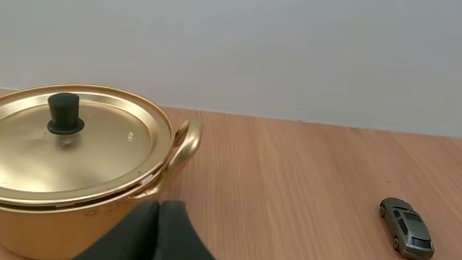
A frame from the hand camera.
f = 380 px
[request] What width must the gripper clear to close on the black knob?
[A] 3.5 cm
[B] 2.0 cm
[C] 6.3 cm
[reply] [B]
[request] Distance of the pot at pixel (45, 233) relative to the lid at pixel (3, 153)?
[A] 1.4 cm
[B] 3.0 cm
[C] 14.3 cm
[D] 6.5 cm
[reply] [D]
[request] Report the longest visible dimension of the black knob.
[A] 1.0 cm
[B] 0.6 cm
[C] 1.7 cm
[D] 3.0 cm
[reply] [D]
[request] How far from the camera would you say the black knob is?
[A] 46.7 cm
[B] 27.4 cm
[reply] [B]
